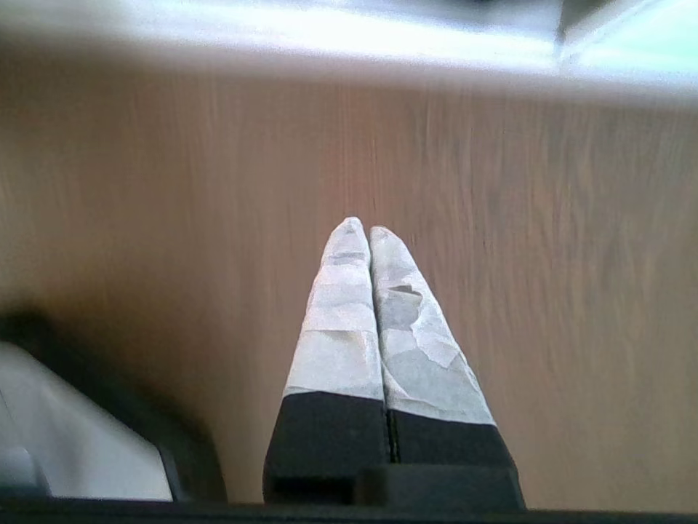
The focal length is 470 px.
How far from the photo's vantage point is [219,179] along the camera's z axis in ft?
1.955

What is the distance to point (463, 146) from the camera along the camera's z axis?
636 mm

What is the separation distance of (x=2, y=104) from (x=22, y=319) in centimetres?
27.3

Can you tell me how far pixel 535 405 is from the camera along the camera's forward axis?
0.680 metres

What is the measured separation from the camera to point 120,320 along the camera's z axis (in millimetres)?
593

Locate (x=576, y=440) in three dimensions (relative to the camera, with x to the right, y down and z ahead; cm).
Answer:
(32.7, 25.8, 69.1)

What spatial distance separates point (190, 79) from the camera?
0.581 meters

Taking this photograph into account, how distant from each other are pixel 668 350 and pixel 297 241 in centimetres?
56.0

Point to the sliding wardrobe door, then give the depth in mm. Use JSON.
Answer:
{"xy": [683, 34], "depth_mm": 471}

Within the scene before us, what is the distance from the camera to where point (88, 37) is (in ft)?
1.706

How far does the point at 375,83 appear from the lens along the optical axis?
613 mm

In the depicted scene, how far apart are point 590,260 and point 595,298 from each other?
0.179ft

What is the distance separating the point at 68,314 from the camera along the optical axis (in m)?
0.584

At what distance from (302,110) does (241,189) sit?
0.130 m

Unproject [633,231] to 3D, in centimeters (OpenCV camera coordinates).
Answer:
(40.0, -4.4, 67.9)
